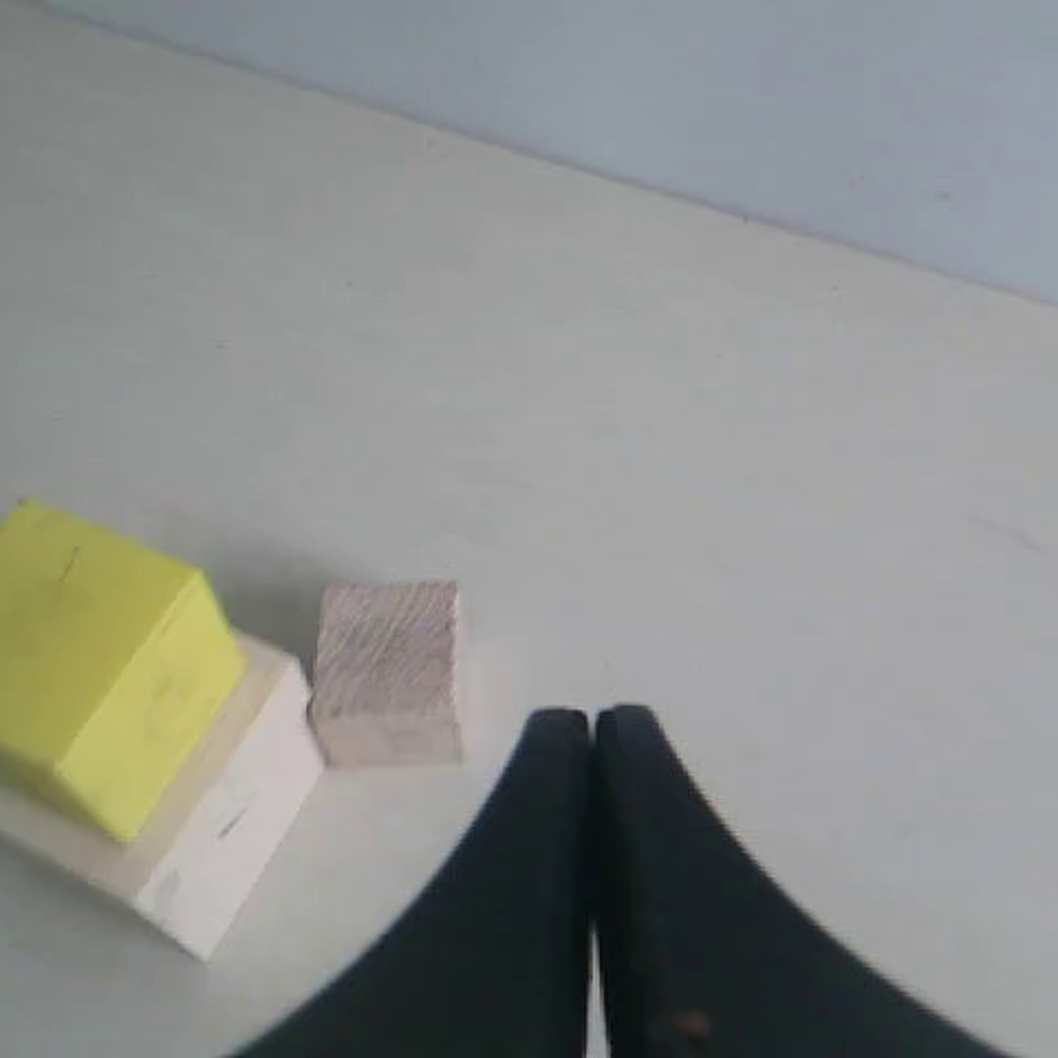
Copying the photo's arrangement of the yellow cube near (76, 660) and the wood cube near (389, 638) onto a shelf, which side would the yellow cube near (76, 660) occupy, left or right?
left
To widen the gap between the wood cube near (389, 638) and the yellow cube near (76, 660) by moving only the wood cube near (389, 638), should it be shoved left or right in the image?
right
